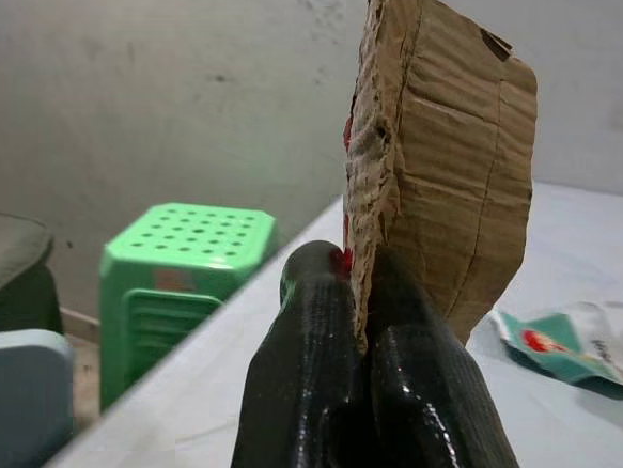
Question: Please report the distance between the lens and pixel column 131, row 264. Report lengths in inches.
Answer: about 28.5 inches

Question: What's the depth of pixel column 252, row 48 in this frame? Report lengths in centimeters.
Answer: about 86.5 centimeters

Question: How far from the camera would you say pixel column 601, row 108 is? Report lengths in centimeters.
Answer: about 86.8 centimeters

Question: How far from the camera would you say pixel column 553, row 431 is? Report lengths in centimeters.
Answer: about 22.8 centimeters

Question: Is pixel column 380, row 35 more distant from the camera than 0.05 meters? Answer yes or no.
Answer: yes

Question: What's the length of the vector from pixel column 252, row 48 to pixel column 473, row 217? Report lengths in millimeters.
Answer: about 842 millimeters

